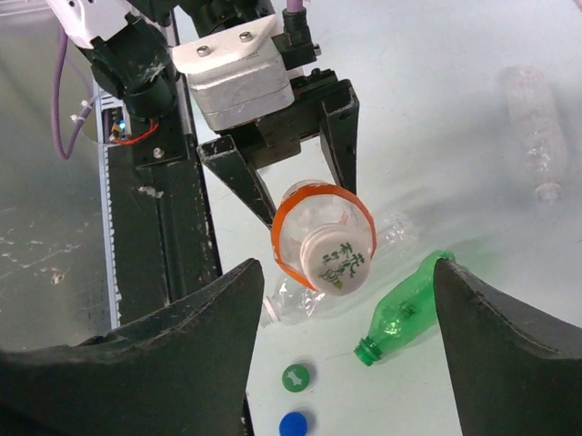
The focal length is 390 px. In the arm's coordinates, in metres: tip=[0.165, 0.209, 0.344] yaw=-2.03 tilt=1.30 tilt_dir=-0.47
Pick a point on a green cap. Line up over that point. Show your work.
Green cap: pixel (296, 377)
Where the gripper would land: (345, 282)
Offset right in the picture ≈ -0.048 m
Offset up in the picture ≈ -0.030 m
Picture right, in the arm's axes = (cos(yaw), sin(yaw)) = (cos(-2.03), sin(-2.03)) = (-0.443, -0.896)
Picture up, in the arm's axes = (-sin(yaw), cos(yaw)) = (0.896, -0.443)
Move = offset right · picture right + offset up · picture up = -0.048 · (-0.443, -0.896) + (-0.030) · (0.896, -0.443) = (-0.006, 0.056) m
Goal = tip + move = (0.165, 0.209) + (-0.006, 0.056) = (0.159, 0.265) m
Distance to move = √((-0.006)² + 0.056²) = 0.056 m
Lined up before moving (within 0.02 m)? 0.056 ≥ 0.02, so no
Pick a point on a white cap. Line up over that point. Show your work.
White cap: pixel (336, 247)
Where the gripper would land: (345, 282)
Offset right in the picture ≈ -0.004 m
Offset up in the picture ≈ 0.013 m
Picture right, in the arm's axes = (cos(yaw), sin(yaw)) = (cos(-2.03), sin(-2.03)) = (-0.443, -0.896)
Picture up, in the arm's axes = (-sin(yaw), cos(yaw)) = (0.896, -0.443)
Move = offset right · picture right + offset up · picture up = -0.004 · (-0.443, -0.896) + 0.013 · (0.896, -0.443) = (0.013, -0.002) m
Goal = tip + move = (0.165, 0.209) + (0.013, -0.002) = (0.178, 0.207) m
Distance to move = √(0.013² + (-0.002)²) = 0.013 m
Lined up before moving (within 0.02 m)? 0.013 < 0.02, so yes
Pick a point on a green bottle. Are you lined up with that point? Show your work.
Green bottle: pixel (406, 309)
Where the gripper would land: (345, 282)
Offset right in the picture ≈ 0.076 m
Offset up in the picture ≈ 0.041 m, after correcting for the viewing angle (in raw pixels, the point is below the landing spot)
Picture right, in the arm's axes = (cos(yaw), sin(yaw)) = (cos(-2.03), sin(-2.03)) = (-0.443, -0.896)
Picture up, in the arm's axes = (-sin(yaw), cos(yaw)) = (0.896, -0.443)
Move = offset right · picture right + offset up · picture up = 0.076 · (-0.443, -0.896) + 0.041 · (0.896, -0.443) = (0.003, -0.086) m
Goal = tip + move = (0.165, 0.209) + (0.003, -0.086) = (0.168, 0.123) m
Distance to move = √(0.003² + (-0.086)²) = 0.086 m
Lined up (within 0.02 m)? 0.086 ≥ 0.02, so no
